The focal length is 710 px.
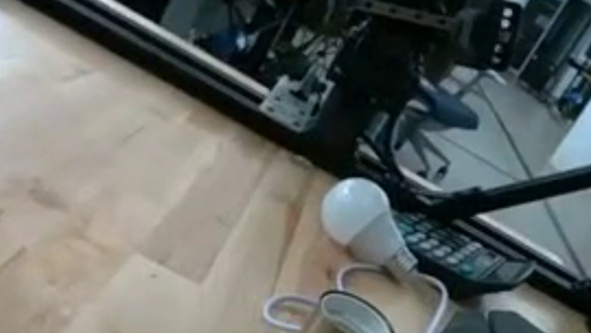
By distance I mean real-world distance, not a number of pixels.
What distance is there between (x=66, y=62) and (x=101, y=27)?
9.7 centimetres

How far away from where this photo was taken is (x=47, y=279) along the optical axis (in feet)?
1.289

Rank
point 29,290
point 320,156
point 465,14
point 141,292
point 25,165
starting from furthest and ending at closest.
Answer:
point 320,156 → point 465,14 → point 25,165 → point 141,292 → point 29,290

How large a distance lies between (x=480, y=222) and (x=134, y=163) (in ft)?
1.361

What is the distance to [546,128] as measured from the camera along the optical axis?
15.272 ft

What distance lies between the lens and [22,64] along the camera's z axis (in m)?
0.626

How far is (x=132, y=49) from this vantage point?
0.768m

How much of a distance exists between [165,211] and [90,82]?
0.199 meters

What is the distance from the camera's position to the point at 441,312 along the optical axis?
585 mm

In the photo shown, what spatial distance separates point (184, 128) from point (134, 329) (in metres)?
0.315

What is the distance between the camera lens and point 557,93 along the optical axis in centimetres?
488.7

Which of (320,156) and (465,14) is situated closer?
(465,14)

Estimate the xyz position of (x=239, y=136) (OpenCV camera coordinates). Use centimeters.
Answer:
(-5.1, -2.8, 72.9)

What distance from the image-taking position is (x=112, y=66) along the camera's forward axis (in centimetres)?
72.4

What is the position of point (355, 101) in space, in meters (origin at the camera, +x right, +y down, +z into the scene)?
(0.065, -0.067, 0.748)

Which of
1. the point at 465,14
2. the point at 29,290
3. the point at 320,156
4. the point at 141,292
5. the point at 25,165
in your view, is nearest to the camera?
the point at 29,290

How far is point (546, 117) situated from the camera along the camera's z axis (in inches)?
184.14

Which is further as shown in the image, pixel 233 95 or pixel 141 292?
pixel 233 95

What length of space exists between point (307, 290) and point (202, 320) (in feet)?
0.372

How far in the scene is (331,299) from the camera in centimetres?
34.8

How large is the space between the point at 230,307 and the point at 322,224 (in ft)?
0.625

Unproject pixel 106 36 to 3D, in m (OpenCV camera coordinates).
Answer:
(-0.183, -0.128, 0.768)
